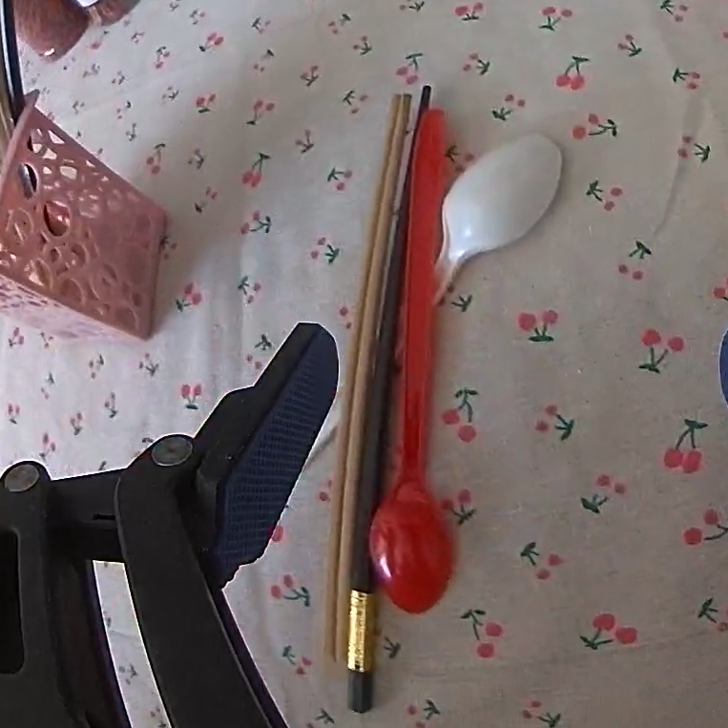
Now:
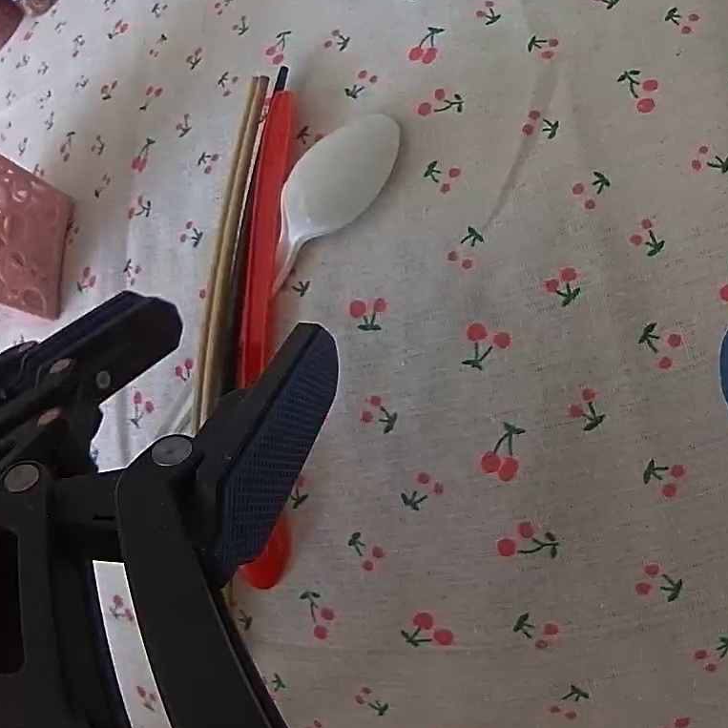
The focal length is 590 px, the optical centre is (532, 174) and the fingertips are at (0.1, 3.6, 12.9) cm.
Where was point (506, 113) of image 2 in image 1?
[660, 137]
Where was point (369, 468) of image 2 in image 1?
[545, 476]
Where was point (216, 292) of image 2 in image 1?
[367, 308]
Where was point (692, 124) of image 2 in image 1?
out of view
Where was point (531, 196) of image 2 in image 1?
[693, 212]
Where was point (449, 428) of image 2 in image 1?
[629, 429]
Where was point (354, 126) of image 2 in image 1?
[515, 146]
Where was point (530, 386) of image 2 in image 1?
[707, 384]
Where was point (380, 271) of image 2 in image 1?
[548, 284]
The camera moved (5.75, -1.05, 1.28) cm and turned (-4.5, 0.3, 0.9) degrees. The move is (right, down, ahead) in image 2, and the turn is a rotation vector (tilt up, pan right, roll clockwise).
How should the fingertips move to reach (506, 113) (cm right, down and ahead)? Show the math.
Same point in image 1: (660, 137)
Lens distortion: small
Corrected for the turn = (660, 137) rotated by (4.5, -0.3, -0.9) degrees = (657, 88)
Disparity in x = 657 - 506 = 151 px
Pixels from centre = 657 - 532 = 125 px
Depth = (focal length * move right - pixels from centre * move ahead) / disparity = (590 * 5.75 - 125 * 1.28) / 151 = (3392.5 - 160) / 151 = 3232.5 / 151 = 21.4 cm
Right of the camera = (x - centre x) * depth / focal length = (506 - 532) * 21.4 / 590 = -0.9 cm
Down from the camera = (y - centre y) * depth / focal length = (113 - 174) * 21.4 / 590 = -2.2 cm
From the fingertips = (right, down, depth) - fingertips = (-0.9, -2.2, 21.4) - (0.1, 3.6, 12.9) = (-1.0, -5.8, 8.5) cm
Between the fingers? no
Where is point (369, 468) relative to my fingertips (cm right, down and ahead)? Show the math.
Same point in image 1: (545, 476)
Lens distortion: too large to triangulate
Estimated depth: about 16.7 cm
Right of the camera: about -5.2 cm
Down from the camera: about 9.4 cm
From the fingertips = (right, down, depth) - fingertips = (-5.2, 9.4, 16.7) - (0.1, 3.6, 12.9) = (-5.3, 5.8, 3.8) cm
Between the fingers? no
